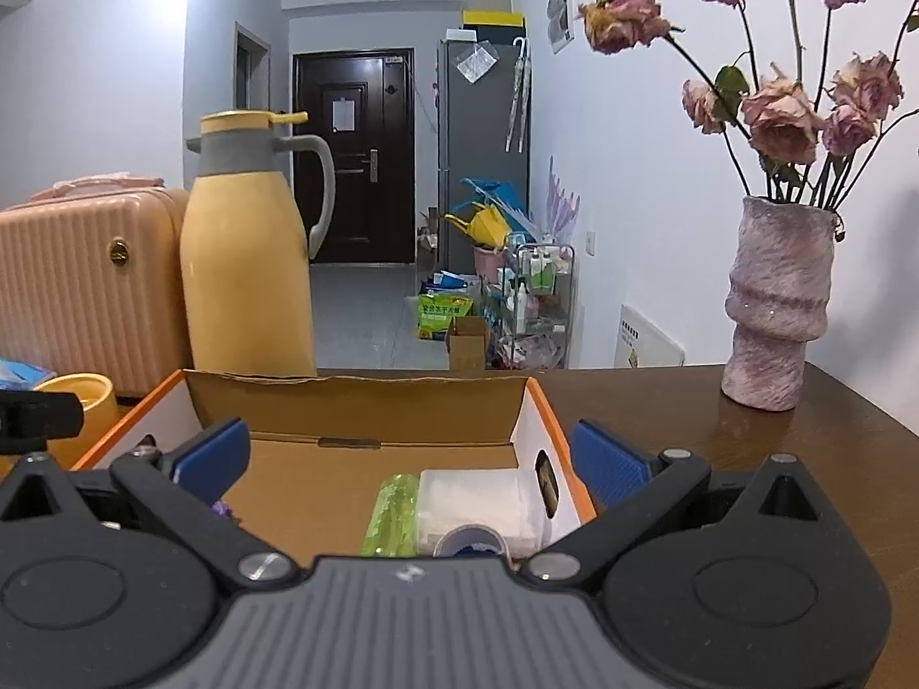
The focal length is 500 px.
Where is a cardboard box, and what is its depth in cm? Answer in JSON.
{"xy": [467, 337], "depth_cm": 219.6}
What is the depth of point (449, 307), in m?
2.770
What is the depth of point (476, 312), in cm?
275.4
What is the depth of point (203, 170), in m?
0.459
